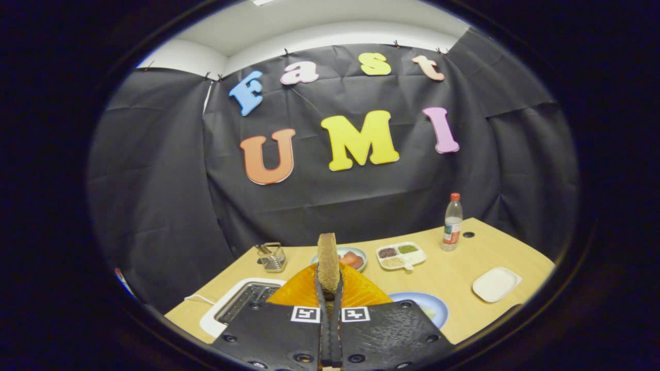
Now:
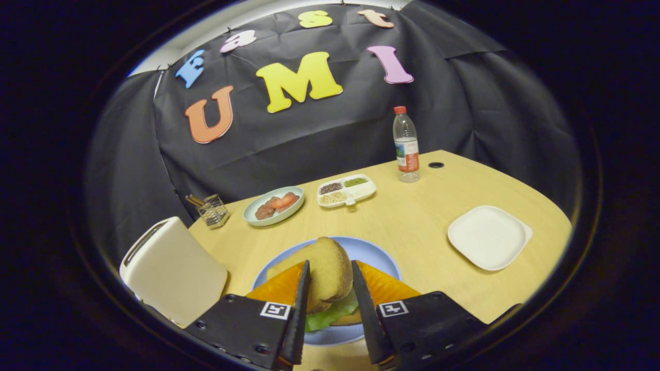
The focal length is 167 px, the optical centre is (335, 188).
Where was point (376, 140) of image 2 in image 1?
[420, 207]
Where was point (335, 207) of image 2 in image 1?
[395, 269]
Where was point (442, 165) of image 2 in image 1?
[473, 234]
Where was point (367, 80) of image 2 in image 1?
[421, 148]
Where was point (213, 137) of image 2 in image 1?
[270, 180]
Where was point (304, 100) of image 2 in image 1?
[365, 163]
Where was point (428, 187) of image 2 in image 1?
[462, 254]
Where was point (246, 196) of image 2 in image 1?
[297, 244]
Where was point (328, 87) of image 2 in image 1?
[387, 153]
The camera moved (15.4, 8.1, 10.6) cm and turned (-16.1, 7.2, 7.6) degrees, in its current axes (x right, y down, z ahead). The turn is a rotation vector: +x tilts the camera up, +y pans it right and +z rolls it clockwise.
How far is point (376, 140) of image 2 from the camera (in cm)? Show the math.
In image 1: (420, 207)
Lens distortion: too large to triangulate
Depth by eye ≈ 73.5 cm
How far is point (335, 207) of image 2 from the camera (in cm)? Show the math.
In image 1: (395, 269)
Lens distortion: too large to triangulate
Depth by eye ≈ 41.1 cm
